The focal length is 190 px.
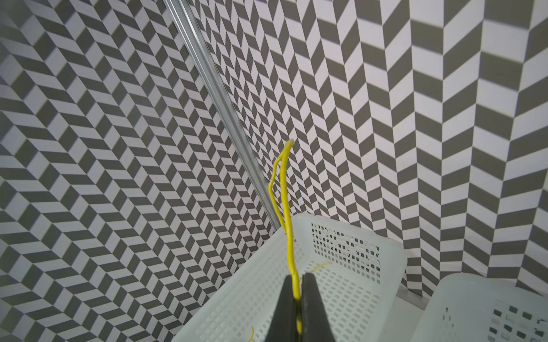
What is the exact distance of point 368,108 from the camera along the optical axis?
0.804 ft

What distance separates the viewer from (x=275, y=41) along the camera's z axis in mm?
290

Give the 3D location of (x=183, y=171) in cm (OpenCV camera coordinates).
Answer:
(-24.5, -1.0, 44.1)

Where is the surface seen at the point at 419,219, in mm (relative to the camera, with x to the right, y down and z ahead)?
(186, 58, 274)

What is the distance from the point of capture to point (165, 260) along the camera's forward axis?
437mm

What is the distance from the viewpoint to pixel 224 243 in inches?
20.76

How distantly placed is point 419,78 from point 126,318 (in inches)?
25.31

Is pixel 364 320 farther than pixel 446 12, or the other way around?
pixel 364 320

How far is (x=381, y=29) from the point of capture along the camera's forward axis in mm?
193

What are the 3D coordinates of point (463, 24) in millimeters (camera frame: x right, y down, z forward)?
(140, -116, 154)

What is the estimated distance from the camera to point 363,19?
200 millimetres

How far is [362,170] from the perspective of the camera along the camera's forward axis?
302 millimetres

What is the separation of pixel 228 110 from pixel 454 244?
1.600 feet

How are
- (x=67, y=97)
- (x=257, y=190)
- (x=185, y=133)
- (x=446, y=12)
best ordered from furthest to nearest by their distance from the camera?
(x=257, y=190), (x=185, y=133), (x=67, y=97), (x=446, y=12)

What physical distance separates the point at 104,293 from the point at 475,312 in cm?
61.3

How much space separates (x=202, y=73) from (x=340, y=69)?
33.9cm

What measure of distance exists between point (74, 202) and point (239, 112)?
345 mm

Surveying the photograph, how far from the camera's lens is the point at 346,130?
285mm

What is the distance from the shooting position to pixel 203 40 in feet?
1.347

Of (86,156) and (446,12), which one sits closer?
(446,12)

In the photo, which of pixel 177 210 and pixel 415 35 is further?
pixel 177 210

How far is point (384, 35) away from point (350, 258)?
352mm

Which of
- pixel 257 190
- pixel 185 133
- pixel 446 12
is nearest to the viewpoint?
pixel 446 12
